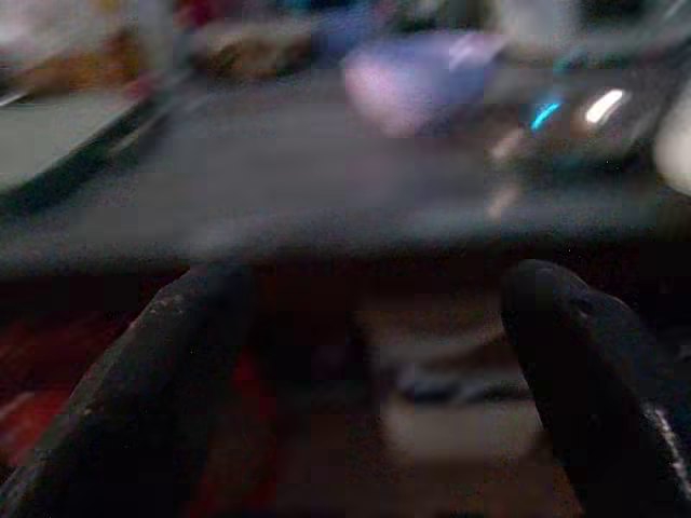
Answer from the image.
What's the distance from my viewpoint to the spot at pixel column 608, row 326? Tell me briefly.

About 70 mm from the camera.

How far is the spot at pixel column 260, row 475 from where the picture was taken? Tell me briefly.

About 856 mm.

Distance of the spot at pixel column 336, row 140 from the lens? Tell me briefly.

402 mm, roughly.

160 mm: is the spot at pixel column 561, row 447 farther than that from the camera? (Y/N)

N.

